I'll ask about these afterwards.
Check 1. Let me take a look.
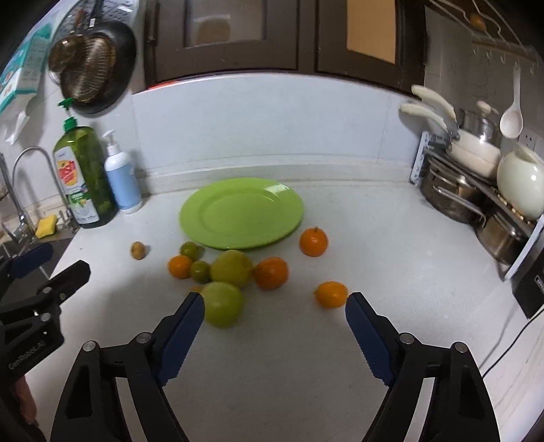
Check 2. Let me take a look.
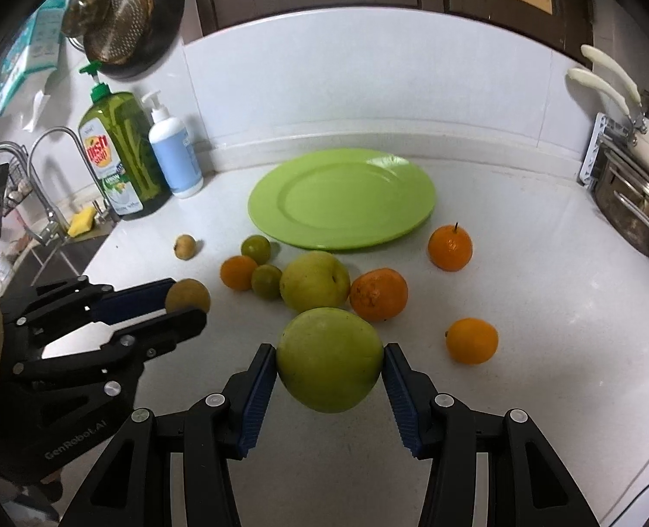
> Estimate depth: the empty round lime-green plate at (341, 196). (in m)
It's roughly 0.316 meters from the lens.
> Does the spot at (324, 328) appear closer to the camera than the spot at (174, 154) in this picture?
yes
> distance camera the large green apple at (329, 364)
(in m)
0.097 meters or so.
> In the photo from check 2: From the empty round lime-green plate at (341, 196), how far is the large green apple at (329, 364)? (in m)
Estimated: 0.250 meters.
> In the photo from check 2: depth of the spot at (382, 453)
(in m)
0.131 meters, roughly.
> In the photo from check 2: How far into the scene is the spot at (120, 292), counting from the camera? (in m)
The spot at (120, 292) sits about 0.119 meters away.
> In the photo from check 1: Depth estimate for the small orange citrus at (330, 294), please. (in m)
Close to 0.223 meters.
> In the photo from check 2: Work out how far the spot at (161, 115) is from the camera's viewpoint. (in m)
0.293 meters, roughly.
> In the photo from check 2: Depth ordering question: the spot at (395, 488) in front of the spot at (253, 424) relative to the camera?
no
